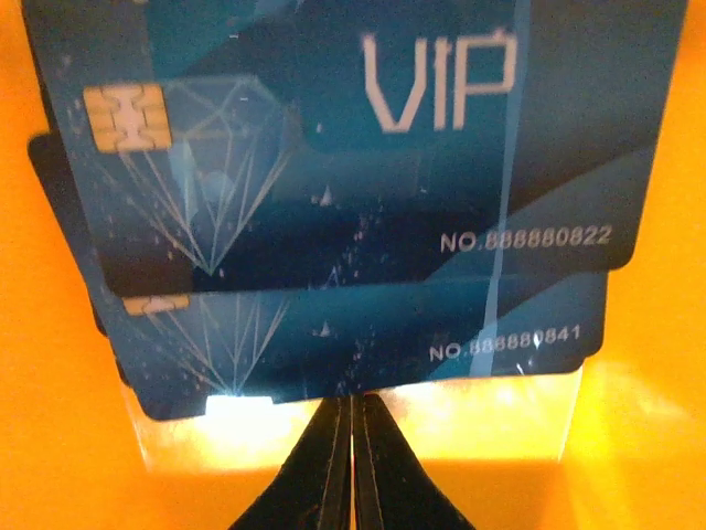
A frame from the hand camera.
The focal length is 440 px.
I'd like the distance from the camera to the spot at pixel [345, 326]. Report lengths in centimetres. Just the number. 7.0
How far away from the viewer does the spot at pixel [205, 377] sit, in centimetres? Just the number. 7.6
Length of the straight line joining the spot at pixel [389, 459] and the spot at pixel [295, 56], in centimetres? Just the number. 5.6
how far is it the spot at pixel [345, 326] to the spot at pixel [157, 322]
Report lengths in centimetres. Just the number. 3.1
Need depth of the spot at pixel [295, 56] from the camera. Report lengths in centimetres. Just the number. 5.2
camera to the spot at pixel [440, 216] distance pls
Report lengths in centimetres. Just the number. 6.1
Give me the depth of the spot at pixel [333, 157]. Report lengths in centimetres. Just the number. 5.8
